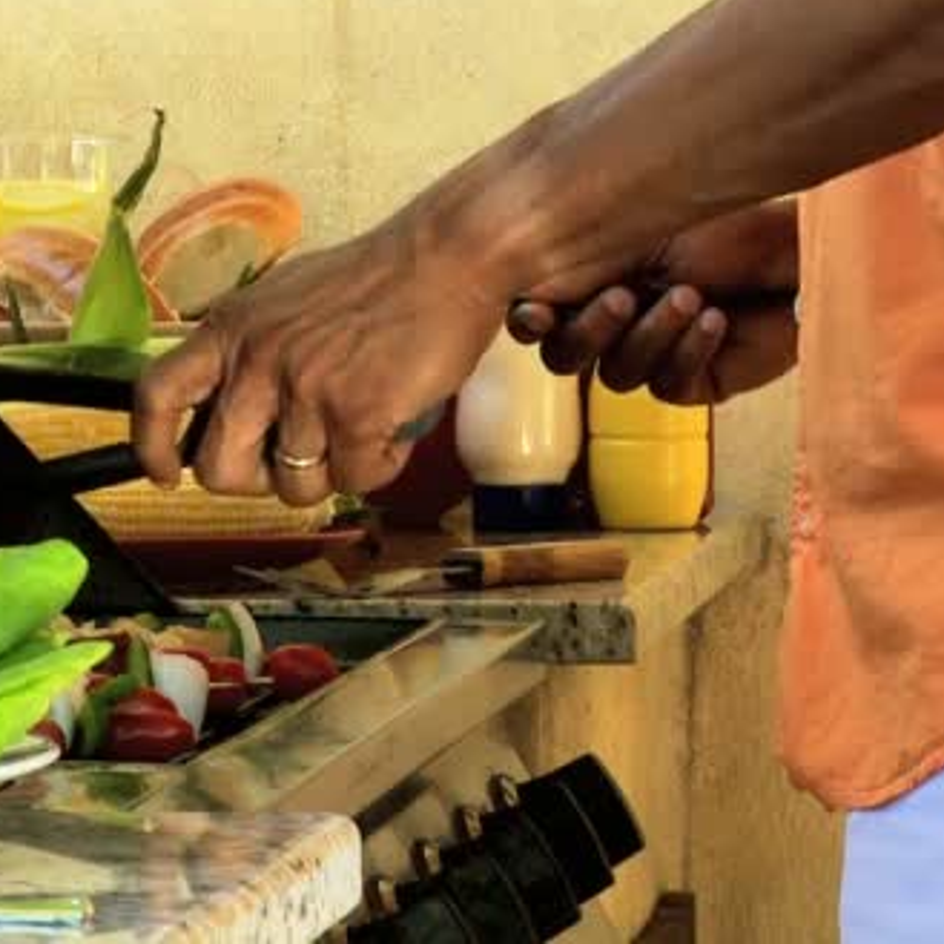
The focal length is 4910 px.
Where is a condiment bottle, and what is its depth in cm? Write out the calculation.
Location: (517, 437)
Opposite edges: (509, 334), (523, 529)
Size in the image = √((523 - 509)² + (529 - 334)²) = 196 px
Physical size ≈ 12.9 cm
Distance = focal length × physical size / size in the image = 4910 × 12.9 / 196 = 323.2 cm
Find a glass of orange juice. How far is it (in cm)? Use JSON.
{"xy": [32, 185], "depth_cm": 332.4}
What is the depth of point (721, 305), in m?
2.338
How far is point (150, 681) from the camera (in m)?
2.153
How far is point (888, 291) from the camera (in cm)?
211.3
